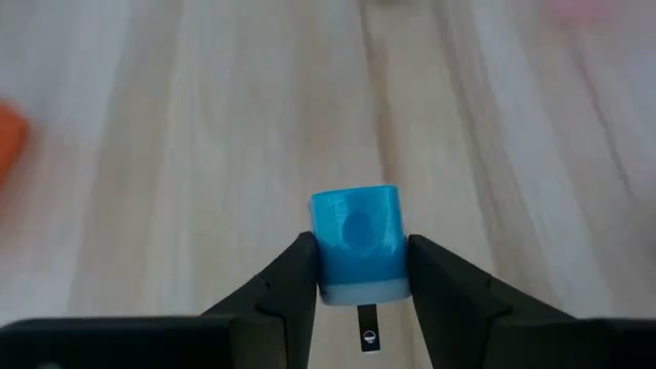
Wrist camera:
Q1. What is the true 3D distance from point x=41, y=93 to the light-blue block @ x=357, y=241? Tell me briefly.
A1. Straight line: 29.2 cm.

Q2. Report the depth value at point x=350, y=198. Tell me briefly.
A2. 9.1 cm, roughly.

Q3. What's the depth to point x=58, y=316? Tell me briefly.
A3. 18.6 cm from the camera.

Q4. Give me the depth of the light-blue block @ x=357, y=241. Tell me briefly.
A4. Around 8.9 cm.

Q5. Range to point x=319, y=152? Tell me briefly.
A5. Around 19.2 cm.

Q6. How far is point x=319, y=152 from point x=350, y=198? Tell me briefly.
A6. 10.4 cm or so.

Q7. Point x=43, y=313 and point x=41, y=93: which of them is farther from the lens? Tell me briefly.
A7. It's point x=41, y=93.

